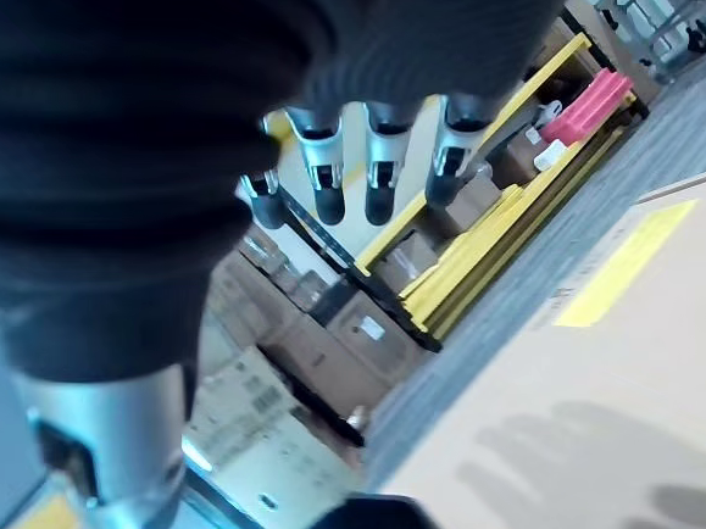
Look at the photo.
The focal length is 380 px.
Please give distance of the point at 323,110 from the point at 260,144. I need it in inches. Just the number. 1.5
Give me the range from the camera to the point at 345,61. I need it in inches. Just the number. 3.1
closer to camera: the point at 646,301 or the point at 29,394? point at 29,394
